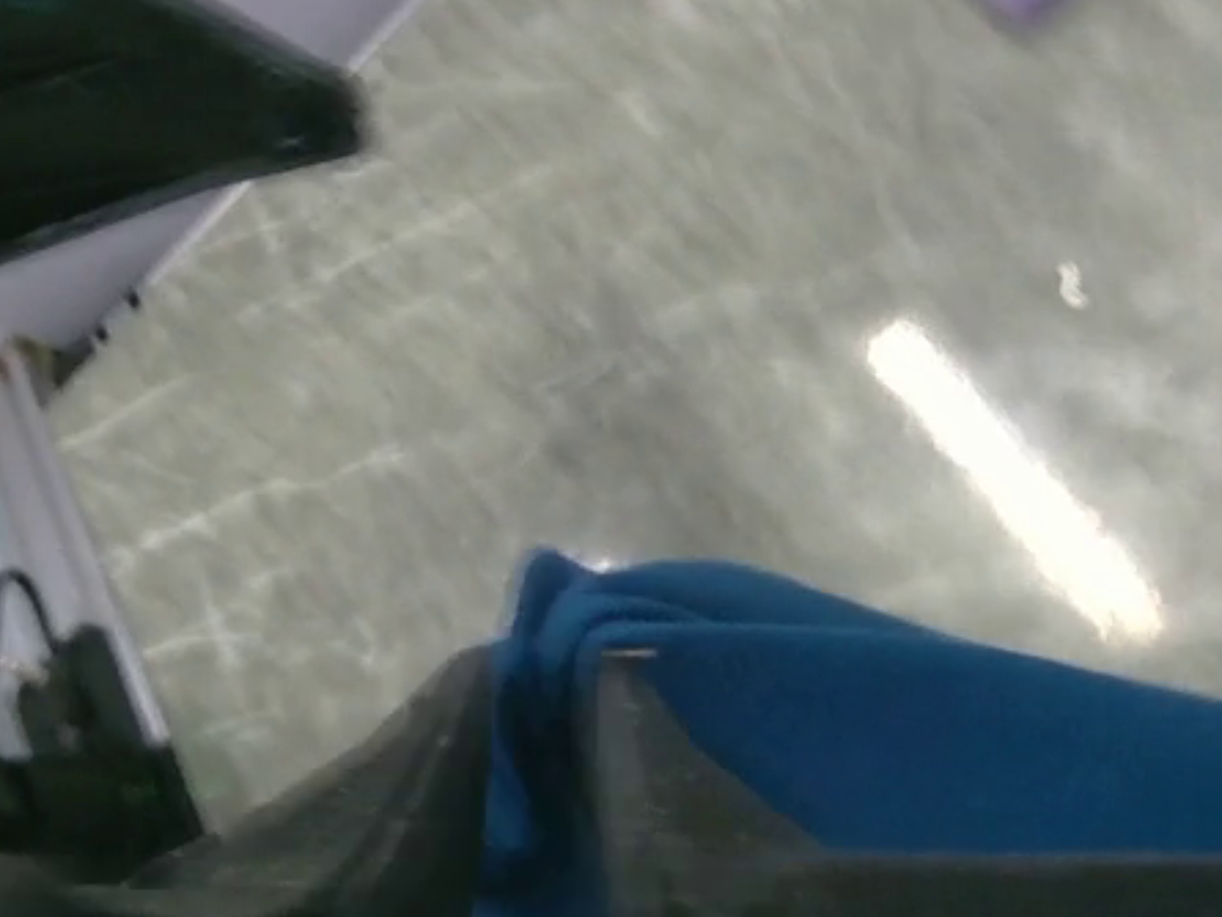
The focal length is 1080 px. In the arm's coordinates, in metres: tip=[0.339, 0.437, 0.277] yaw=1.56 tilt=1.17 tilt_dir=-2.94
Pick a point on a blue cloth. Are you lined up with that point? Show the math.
Blue cloth: pixel (891, 734)
Where the gripper would land, going straight down: (541, 677)
Error right in the image ≈ 0.043 m
Error up in the image ≈ -0.008 m
Image right, in the arm's axes = (cos(yaw), sin(yaw)) = (cos(1.56), sin(1.56)) = (0.011, 1.000)
Image up, in the arm's axes = (-sin(yaw), cos(yaw)) = (-1.000, 0.011)
Move = error right × image right + error up × image up = 0.043 × (0.011, 1.000) + (-0.008) × (-1.000, 0.011) = (0.008, 0.043) m
New position = tip + move = (0.339, 0.437) + (0.008, 0.043) = (0.347, 0.480) m
Length of the move = √(0.008² + 0.043²) = 0.044 m
Lined up (within 0.02 m)? 0.044 ≥ 0.02, so no
